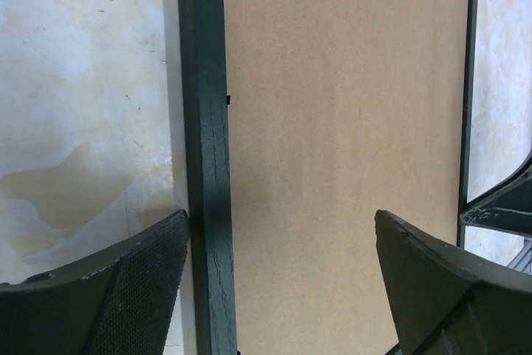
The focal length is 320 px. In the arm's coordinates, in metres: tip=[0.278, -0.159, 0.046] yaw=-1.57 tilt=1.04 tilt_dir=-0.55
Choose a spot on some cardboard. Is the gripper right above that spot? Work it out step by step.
Cardboard: pixel (345, 68)
Going straight down, the gripper lands at: (242, 211)
Gap right in the image ≈ 0.083 m
Gap up in the image ≈ 0.092 m
Image right, in the arm's axes = (cos(yaw), sin(yaw)) = (cos(-1.57), sin(-1.57)) = (0.001, -1.000)
Image up, in the arm's axes = (-sin(yaw), cos(yaw)) = (1.000, 0.001)
Move = gap right · image right + gap up · image up = 0.083 · (0.001, -1.000) + 0.092 · (1.000, 0.001) = (0.092, -0.083) m
New position = tip + move = (0.278, -0.159) + (0.092, -0.083) = (0.370, -0.242) m
Distance to move = √(0.092² + (-0.083)²) = 0.124 m
Lined up (within 0.02 m)? 0.124 ≥ 0.02, so no
